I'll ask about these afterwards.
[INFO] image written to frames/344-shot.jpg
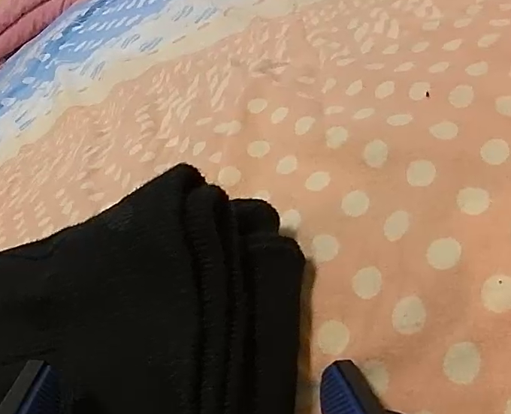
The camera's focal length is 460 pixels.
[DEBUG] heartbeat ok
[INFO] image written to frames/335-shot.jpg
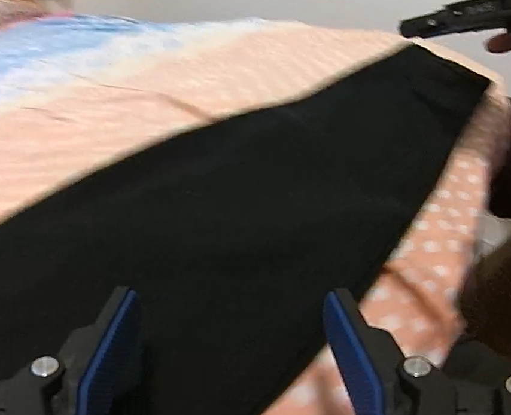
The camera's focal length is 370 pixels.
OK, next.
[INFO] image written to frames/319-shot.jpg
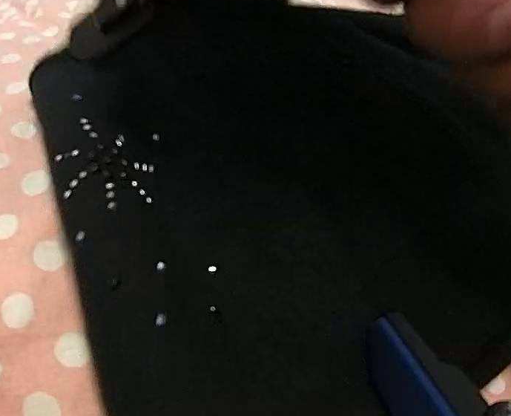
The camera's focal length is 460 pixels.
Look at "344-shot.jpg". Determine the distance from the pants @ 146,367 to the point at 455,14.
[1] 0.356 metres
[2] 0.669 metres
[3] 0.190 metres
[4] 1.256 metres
[3] 0.190 metres
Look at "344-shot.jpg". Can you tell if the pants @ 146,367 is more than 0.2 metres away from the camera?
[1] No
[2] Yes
[1] No
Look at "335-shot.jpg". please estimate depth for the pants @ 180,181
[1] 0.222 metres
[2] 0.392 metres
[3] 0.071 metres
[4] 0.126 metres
[1] 0.222 metres
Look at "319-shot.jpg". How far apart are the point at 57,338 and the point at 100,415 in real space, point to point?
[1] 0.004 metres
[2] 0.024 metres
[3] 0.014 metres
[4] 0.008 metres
[2] 0.024 metres
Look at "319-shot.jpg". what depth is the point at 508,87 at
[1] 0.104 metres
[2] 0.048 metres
[1] 0.104 metres
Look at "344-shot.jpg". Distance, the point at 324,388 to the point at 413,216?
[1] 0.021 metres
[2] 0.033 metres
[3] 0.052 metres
[3] 0.052 metres
